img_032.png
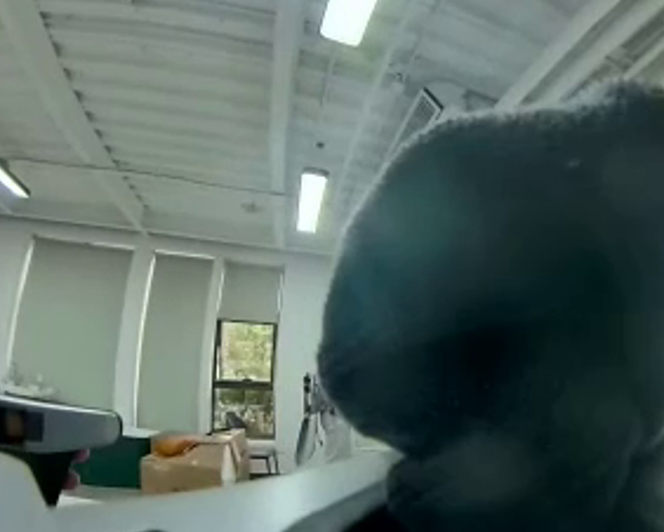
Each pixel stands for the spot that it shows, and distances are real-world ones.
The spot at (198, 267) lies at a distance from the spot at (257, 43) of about 3.19 metres.
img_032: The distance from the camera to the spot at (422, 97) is 1.88 metres.
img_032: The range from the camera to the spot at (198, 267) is 4.69 metres.
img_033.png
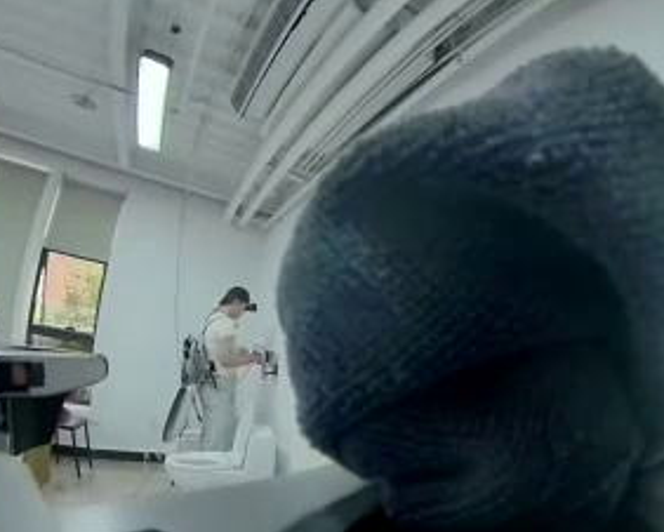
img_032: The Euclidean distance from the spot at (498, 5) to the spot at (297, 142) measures 1.76 metres.
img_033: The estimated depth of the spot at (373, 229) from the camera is 0.07 metres.
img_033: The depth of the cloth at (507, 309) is 0.06 metres.
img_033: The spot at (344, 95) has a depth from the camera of 1.87 metres.
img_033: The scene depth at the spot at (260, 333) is 3.65 metres.
